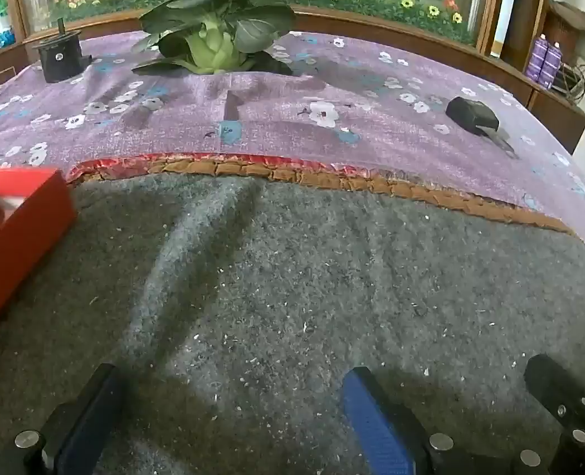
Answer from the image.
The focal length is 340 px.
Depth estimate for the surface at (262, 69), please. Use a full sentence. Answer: In this image, the depth of the surface at (262, 69) is roughly 13.2 inches.
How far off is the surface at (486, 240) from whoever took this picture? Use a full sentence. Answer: The picture puts the surface at (486, 240) at a depth of 7.3 inches.
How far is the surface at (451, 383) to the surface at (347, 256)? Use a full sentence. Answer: The Euclidean distance from the surface at (451, 383) to the surface at (347, 256) measures 2.9 inches.
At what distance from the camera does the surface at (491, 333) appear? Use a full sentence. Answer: In this image, the depth of the surface at (491, 333) is roughly 5.6 inches.
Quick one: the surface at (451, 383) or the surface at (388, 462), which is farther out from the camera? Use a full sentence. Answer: Depth comparison of the surface at (388, 462) and the surface at (451, 383): the farther is the surface at (451, 383).
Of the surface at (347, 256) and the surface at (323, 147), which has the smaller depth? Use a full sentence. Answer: Comparing the surface at (347, 256) with the surface at (323, 147), the nearer to the camera is the surface at (347, 256).
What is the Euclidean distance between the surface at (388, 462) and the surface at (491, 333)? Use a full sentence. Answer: distance from the surface at (388, 462) to the surface at (491, 333) is roughly 4.0 inches
